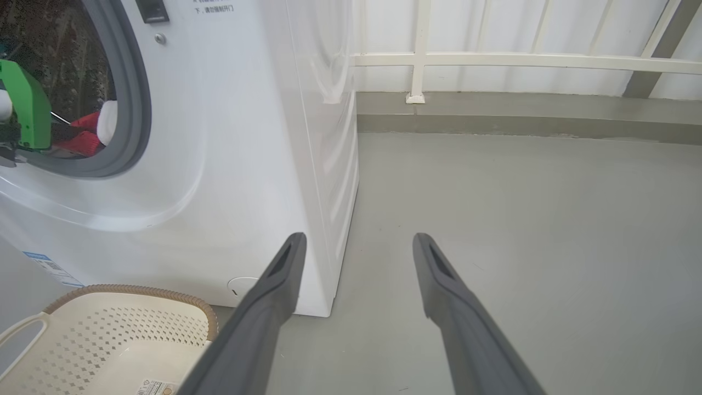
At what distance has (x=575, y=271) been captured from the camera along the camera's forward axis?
54.6 centimetres

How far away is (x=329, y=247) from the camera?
43.6cm

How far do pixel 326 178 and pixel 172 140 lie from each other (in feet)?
0.605

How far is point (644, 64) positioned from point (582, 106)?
0.770ft

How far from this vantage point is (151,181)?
326 mm

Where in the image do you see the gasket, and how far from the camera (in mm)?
[139,109], 260 mm

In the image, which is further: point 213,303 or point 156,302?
point 213,303

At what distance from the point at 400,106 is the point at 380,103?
0.083m

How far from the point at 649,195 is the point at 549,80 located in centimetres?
63.4

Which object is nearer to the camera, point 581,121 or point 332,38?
point 332,38

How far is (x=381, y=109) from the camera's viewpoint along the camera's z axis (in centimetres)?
104.6

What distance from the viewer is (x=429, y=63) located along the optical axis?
1002 millimetres

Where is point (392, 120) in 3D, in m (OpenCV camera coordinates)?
(0.161, -0.372, 1.023)

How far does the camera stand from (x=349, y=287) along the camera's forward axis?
0.544 meters

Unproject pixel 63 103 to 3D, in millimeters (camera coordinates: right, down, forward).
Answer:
(-535, -214, 476)

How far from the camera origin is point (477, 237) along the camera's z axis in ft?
2.073

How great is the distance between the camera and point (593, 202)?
2.293 ft

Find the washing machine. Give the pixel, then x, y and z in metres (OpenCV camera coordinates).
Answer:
[247,137], at (-0.094, -0.074, 0.246)

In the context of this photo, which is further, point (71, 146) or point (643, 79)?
point (643, 79)
